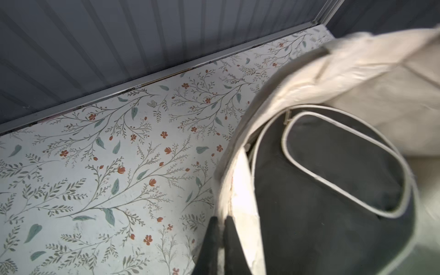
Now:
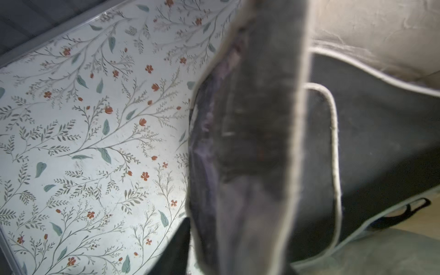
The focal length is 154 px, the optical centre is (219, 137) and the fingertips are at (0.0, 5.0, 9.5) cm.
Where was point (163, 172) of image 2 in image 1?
[167, 235]
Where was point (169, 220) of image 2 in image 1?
out of view
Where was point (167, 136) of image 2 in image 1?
[174, 197]
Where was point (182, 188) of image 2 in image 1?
[185, 254]
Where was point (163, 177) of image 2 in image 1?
[167, 241]
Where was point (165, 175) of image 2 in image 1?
[169, 238]
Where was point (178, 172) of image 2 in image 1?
[182, 235]
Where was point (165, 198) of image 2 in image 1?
[167, 266]
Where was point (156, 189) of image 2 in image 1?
[158, 255]
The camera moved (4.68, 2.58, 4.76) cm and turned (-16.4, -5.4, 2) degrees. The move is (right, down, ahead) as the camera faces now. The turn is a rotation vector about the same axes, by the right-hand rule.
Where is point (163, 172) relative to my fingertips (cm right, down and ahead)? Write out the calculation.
Match in image 1: (167, 235)
Lens distortion: small
Without the rotation = (167, 235) rotated by (16.4, 5.4, -2) degrees = (190, 181)
Parallax in x = 190 - 163 = 27 px
Pixels from centre = 190 - 219 = -29 px
Depth = (focal length × move right - pixels from centre × move ahead) / parallax = (154 × 4.68 - (-29) × 4.76) / 27 = (720.72 - (-138.04)) / 27 = 858.76 / 27 = 31.8 cm
Right of the camera ≈ -11.6 cm
Down from the camera ≈ 6.8 cm
From the fingertips = (right, down, depth) - fingertips = (-11.6, 6.8, 31.8) - (0.0, 5.0, 9.5) = (-11.6, 1.8, 22.3) cm
Between the fingers? no
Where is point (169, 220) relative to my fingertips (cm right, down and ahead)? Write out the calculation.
Match in image 1: out of view, so can't triangulate
Depth by eye ≈ 31.8 cm
Right of the camera ≈ -10.4 cm
Down from the camera ≈ 16.0 cm
From the fingertips = (right, down, depth) - fingertips = (-10.4, 16.0, 31.8) - (0.0, 5.0, 9.5) = (-10.4, 11.0, 22.3) cm
Between the fingers? no
